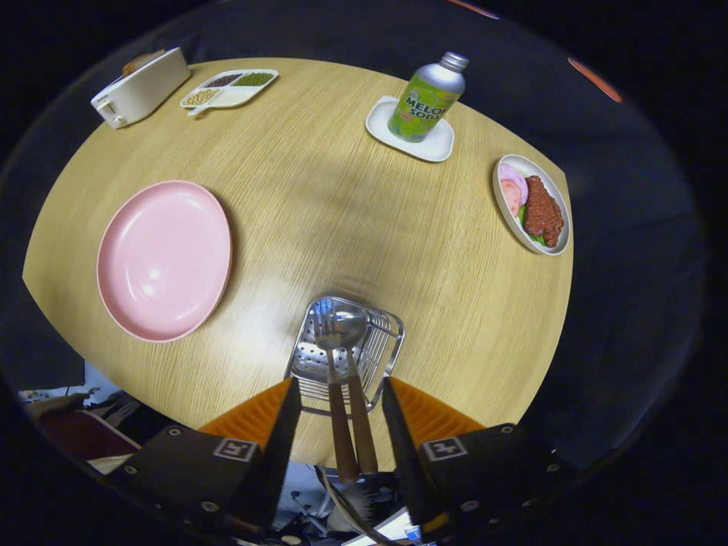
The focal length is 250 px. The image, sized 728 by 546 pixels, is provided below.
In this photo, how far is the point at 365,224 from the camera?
292mm

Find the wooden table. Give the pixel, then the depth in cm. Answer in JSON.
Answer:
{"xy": [306, 205], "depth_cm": 28.0}

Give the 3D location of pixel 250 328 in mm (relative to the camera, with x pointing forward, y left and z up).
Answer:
(251, 126, -71)

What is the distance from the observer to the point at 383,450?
0.261 metres

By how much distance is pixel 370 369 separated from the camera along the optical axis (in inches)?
10.58

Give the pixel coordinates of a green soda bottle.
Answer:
(427, 98)

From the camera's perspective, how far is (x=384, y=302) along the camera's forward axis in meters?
0.287

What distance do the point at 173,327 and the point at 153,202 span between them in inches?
7.33

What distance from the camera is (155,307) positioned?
0.219m

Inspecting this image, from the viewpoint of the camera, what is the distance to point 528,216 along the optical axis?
0.324 meters

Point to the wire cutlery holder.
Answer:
(381,346)

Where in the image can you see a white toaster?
(142, 87)

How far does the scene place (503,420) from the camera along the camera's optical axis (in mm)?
310

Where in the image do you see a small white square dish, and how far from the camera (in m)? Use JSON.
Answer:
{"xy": [438, 145], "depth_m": 0.326}

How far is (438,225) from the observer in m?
0.314

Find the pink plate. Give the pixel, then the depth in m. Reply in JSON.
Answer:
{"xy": [163, 262], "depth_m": 0.228}

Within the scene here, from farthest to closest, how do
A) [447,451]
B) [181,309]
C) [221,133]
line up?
[221,133], [181,309], [447,451]

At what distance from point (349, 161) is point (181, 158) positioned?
245mm

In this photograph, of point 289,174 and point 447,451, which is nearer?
point 447,451

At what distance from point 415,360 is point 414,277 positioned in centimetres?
11.8

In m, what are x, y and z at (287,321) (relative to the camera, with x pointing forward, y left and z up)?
(0.261, 0.084, -0.062)

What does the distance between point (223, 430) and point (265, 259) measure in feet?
0.721

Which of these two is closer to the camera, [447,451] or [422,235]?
[447,451]
